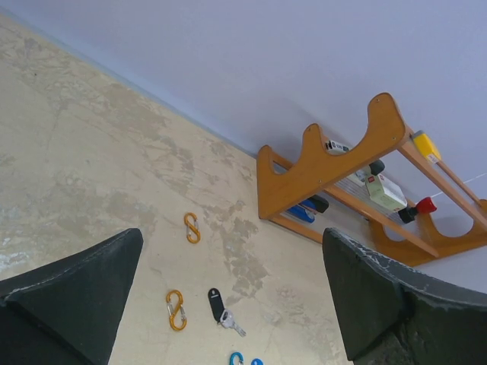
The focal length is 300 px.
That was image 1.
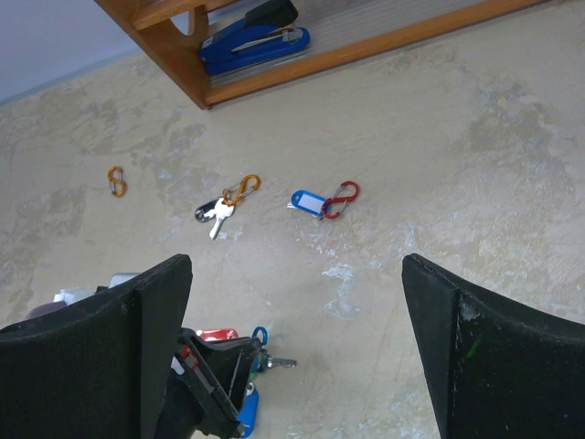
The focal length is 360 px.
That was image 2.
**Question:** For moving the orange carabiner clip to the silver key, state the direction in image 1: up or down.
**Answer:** Down

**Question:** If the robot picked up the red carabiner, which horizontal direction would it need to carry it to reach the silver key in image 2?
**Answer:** Left

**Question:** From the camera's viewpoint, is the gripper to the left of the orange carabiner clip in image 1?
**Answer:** No

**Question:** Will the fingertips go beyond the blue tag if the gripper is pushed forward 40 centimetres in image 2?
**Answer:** Yes

